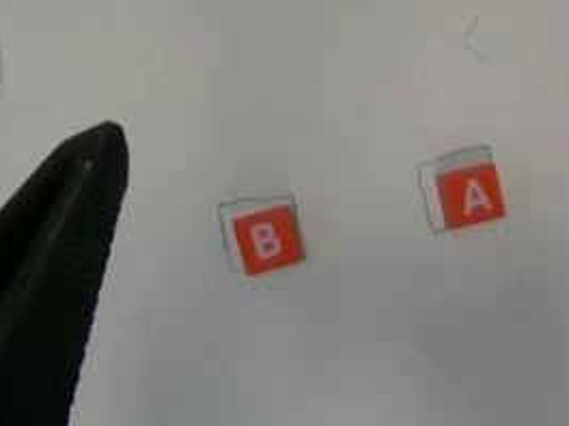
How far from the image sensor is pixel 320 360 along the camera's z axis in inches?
14.91

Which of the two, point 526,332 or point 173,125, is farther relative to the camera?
point 526,332

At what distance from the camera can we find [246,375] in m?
0.376

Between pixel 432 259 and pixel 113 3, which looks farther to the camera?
pixel 432 259

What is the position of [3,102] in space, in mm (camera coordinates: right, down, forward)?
(-141, -56, 357)

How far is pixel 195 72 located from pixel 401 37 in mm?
113

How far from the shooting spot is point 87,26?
35.8cm

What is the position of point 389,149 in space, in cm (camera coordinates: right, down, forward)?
(5.8, -3.5, 37.5)

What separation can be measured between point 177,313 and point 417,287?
0.129 m

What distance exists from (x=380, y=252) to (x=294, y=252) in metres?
0.051

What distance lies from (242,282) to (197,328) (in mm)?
33

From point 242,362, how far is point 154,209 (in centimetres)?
9.3

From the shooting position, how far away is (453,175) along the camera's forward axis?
0.366 meters

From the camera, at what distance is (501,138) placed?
38.0cm

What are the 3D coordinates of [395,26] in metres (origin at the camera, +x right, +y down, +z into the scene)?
(0.061, -0.102, 0.371)

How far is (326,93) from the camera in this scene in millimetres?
370

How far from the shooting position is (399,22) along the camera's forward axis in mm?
371

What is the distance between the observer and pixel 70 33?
0.358 meters

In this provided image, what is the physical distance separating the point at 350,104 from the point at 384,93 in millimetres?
20

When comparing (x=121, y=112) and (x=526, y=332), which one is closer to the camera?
(x=121, y=112)

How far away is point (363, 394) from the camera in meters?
0.382
